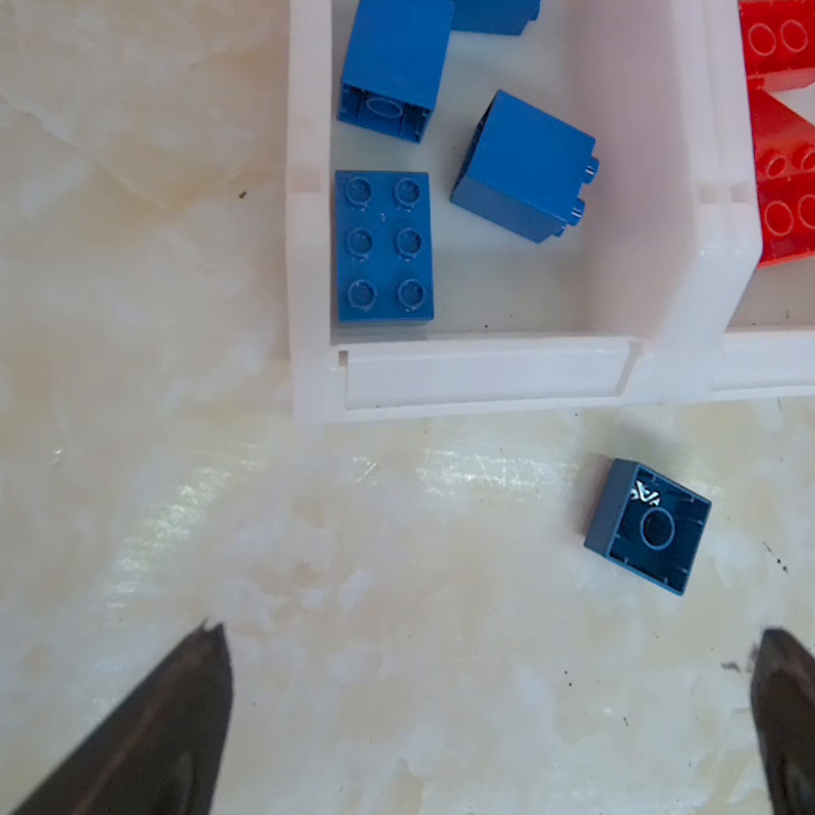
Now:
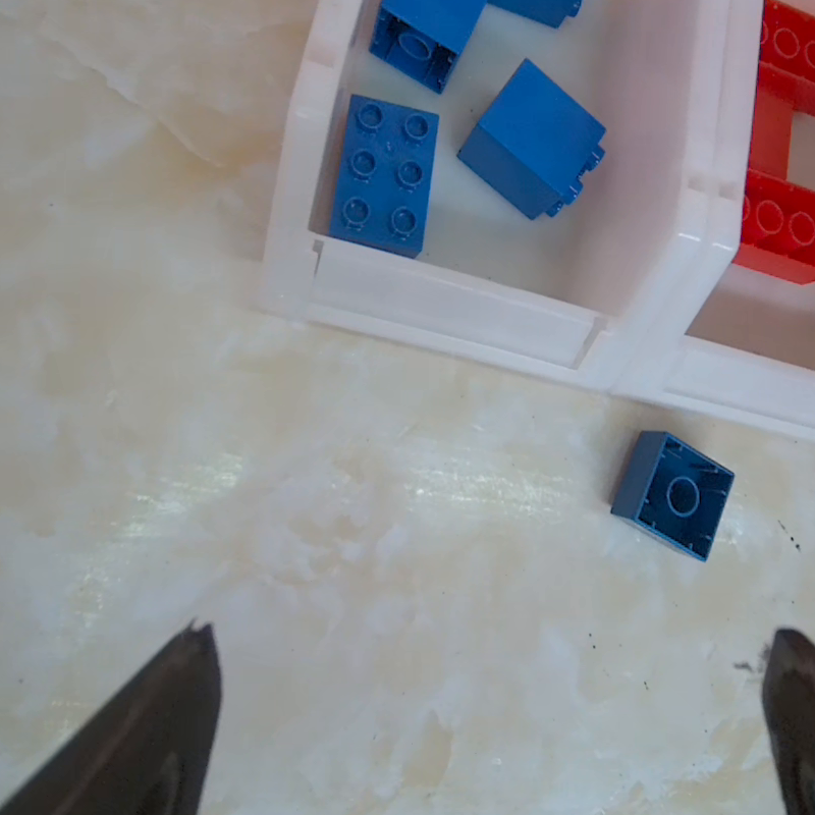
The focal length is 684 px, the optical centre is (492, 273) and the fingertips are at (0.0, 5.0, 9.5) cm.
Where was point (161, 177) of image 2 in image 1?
[103, 222]
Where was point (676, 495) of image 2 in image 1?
[649, 528]
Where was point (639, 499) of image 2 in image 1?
[610, 534]
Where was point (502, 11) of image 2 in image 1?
[462, 33]
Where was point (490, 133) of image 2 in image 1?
[483, 180]
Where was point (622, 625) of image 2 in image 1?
[600, 660]
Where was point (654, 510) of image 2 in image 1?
[627, 545]
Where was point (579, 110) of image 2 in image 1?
[565, 128]
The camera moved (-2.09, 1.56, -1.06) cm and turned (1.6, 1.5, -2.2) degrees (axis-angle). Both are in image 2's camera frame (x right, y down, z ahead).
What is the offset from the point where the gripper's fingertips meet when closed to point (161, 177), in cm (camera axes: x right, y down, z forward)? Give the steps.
In image 1: (103, 222)
Lens distortion: small
Without the rotation = (103, 222) rotated by (-1.6, -1.5, 2.2) degrees = (82, 225)
Disparity in x = 82 - 161 = -79 px
Pixels from centre = 82 - 492 = -410 px
Depth = (focal length * move right - pixels from centre * move ahead) / disparity = (684 * (-2.09) - (-410) * (-1.06)) / (-79) = (-1429.56 - 434.6) / (-79) = -1864.16 / (-79) = 23.6 cm
Right of the camera ~ -11.4 cm
Down from the camera ~ -3.1 cm
From the fingertips = (right, down, depth) - fingertips = (-11.4, -3.1, 23.6) - (0.0, 5.0, 9.5) = (-11.4, -8.1, 14.1) cm
If I closed now, would that point be between the fingertips? no
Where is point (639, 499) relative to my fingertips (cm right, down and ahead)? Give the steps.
In image 1: (610, 534)
Lens distortion: small
Without the rotation = (610, 534) rotated by (-1.6, -1.5, 2.2) degrees = (582, 559)
Disparity in y = 559 - 499 = 60 px
Pixels from centre = 559 - 273 = 286 px
Depth = (focal length * move down - pixels from centre * move ahead) / disparity = (684 * 1.56 - 286 * (-1.06)) / 60 = (1067.04 - (-303.16)) / 60 = 1370.2 / 60 = 22.8 cm
Right of the camera ~ 4.9 cm
Down from the camera ~ 7.1 cm
From the fingertips = (right, down, depth) - fingertips = (4.9, 7.1, 22.8) - (0.0, 5.0, 9.5) = (4.9, 2.1, 13.3) cm
If I closed now, would that point be between the fingertips? no
